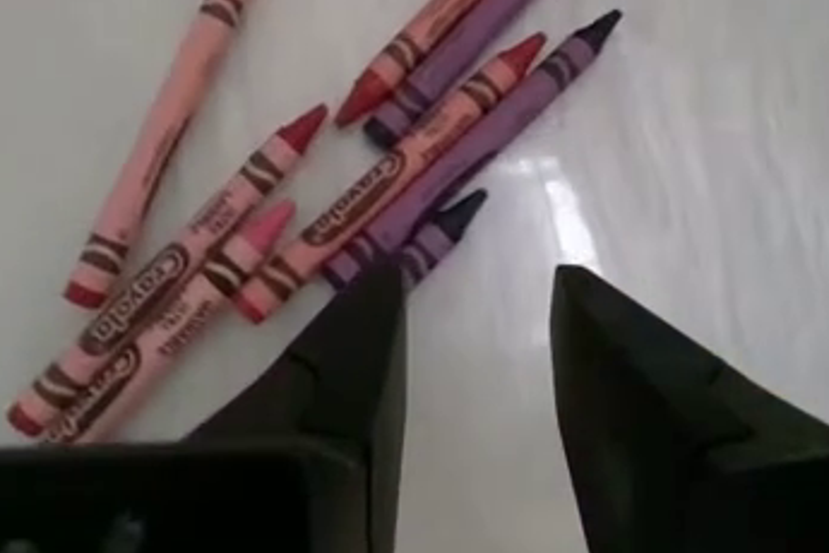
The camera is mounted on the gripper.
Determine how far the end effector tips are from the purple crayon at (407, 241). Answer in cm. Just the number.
6.3

